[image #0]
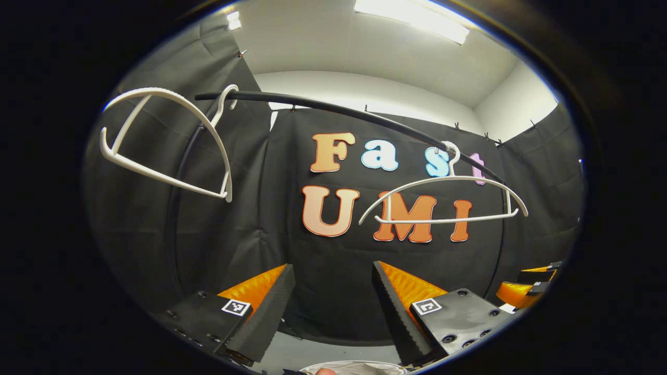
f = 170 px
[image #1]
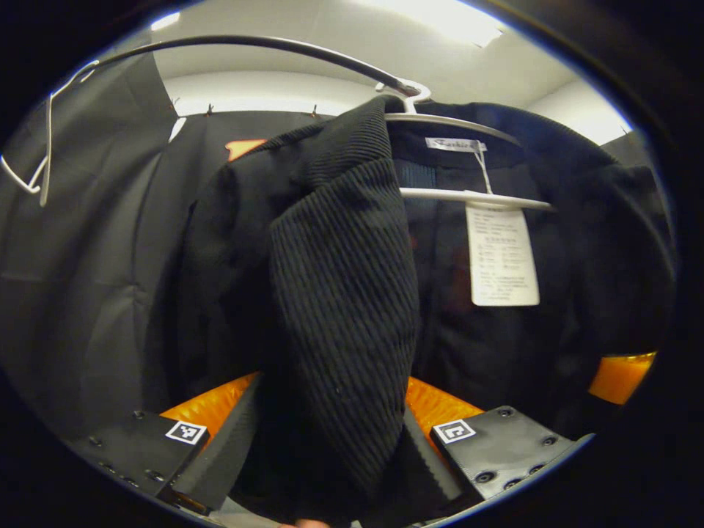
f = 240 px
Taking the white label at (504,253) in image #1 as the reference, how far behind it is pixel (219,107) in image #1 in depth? 73.4 cm
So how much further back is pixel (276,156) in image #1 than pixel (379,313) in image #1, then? 7.4 cm
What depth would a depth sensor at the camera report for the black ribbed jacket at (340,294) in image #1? 9.3 cm
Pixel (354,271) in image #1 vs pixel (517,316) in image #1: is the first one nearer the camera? Yes
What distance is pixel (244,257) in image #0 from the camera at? 75.9 cm
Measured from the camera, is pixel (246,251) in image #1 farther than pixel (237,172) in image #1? No
